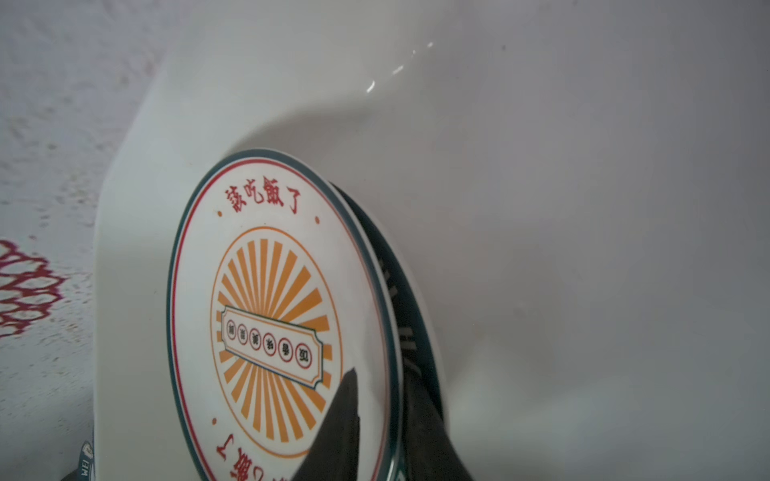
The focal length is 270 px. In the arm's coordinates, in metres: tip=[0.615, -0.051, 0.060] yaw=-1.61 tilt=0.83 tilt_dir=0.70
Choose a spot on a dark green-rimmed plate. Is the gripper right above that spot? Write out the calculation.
Dark green-rimmed plate: at (413, 321)
Spot straight below the gripper: (380, 387)
Error right in the image ≈ 0.012 m
Error up in the image ≈ 0.022 m
Image right, in the arm's axes = (cos(yaw), sin(yaw)) = (cos(-1.61), sin(-1.61)) = (-0.039, -0.999)
Image up, in the arm's axes = (-sin(yaw), cos(yaw)) = (0.999, -0.039)
Move = error right * image right + error up * image up = 0.012 * (-0.039, -0.999) + 0.022 * (0.999, -0.039) = (0.022, -0.013) m
Target = tip + move = (0.615, -0.051) + (0.022, -0.013) = (0.637, -0.064) m
Distance to move = sqrt(0.022^2 + (-0.013)^2) = 0.026 m
Lined up (within 0.02 m)? 0.026 >= 0.02, so no
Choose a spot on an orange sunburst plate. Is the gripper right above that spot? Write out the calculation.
Orange sunburst plate: at (269, 312)
Spot straight below the gripper: (380, 387)
Error right in the image ≈ -0.071 m
Error up in the image ≈ 0.017 m
Image right, in the arm's axes = (cos(yaw), sin(yaw)) = (cos(-1.61), sin(-1.61)) = (-0.039, -0.999)
Image up, in the arm's axes = (-sin(yaw), cos(yaw)) = (0.999, -0.039)
Move = error right * image right + error up * image up = -0.071 * (-0.039, -0.999) + 0.017 * (0.999, -0.039) = (0.020, 0.070) m
Target = tip + move = (0.615, -0.051) + (0.020, 0.070) = (0.635, 0.019) m
Distance to move = sqrt(0.020^2 + 0.070^2) = 0.073 m
Lined up (within 0.02 m)? 0.073 >= 0.02, so no
